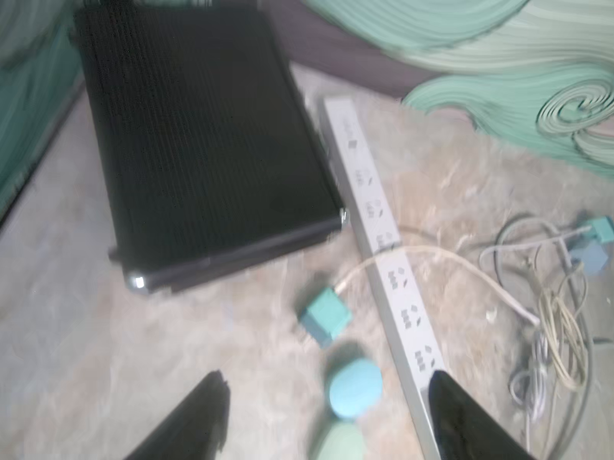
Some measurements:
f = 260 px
1. For alignment with the white power strip, is a rightward move of the end effector required?
Yes
2. If we only count the gripper's forward direction, how far is the white power strip from the fingertips? No need to be exact. Tell me briefly.
Close to 14 cm.
